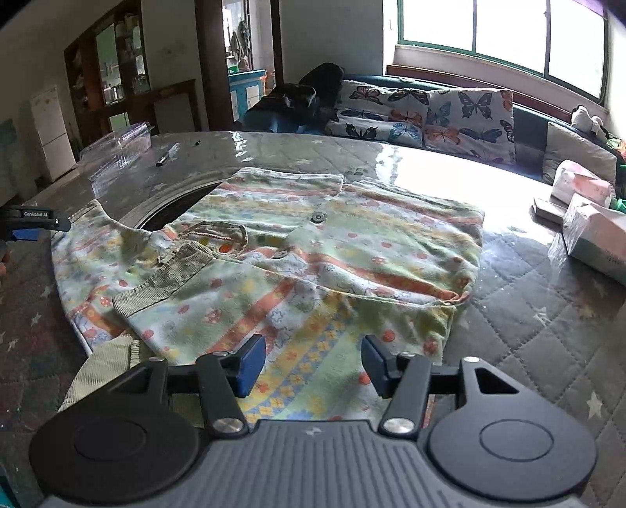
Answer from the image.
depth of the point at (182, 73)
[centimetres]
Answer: Around 208.8 centimetres
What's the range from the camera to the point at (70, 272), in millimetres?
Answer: Around 239 millimetres
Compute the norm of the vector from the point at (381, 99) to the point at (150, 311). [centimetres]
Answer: Around 178.9 centimetres
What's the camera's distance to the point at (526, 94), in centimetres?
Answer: Around 141.1 centimetres
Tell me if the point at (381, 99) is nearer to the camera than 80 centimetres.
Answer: No
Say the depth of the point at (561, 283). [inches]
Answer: Around 8.3 inches
